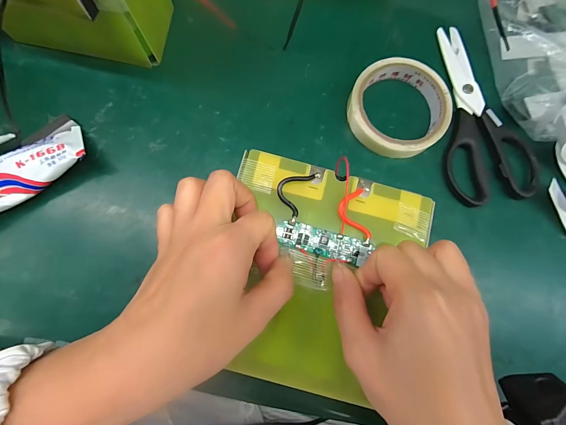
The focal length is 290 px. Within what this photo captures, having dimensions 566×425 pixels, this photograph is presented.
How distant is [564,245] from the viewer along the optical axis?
11.18 inches

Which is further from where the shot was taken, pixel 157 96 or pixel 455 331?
pixel 157 96

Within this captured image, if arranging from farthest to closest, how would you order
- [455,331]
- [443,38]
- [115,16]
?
[443,38]
[115,16]
[455,331]

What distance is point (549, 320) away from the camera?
272mm

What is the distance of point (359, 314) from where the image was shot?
16.0cm

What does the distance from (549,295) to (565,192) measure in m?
0.097

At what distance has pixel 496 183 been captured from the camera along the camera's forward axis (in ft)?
0.929

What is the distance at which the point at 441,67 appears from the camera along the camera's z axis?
30.8 cm

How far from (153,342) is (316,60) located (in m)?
0.288

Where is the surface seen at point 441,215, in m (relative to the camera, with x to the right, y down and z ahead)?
(0.156, 0.003, 0.288)

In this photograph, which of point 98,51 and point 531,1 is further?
point 531,1

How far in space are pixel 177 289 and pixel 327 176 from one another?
12.3 cm

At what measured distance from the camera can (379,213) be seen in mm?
202

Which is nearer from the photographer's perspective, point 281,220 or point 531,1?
point 281,220

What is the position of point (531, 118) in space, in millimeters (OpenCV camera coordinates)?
(242, -91, 284)

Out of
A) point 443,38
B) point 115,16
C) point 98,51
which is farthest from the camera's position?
point 443,38

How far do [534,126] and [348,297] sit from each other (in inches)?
10.86

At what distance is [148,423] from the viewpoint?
367 millimetres

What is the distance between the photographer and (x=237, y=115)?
0.289m

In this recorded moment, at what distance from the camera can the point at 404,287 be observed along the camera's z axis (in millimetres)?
143

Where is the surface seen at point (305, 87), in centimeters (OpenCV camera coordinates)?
(2.3, -12.6, 29.5)

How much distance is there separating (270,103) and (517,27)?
0.856ft

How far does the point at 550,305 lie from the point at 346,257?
9.07 inches
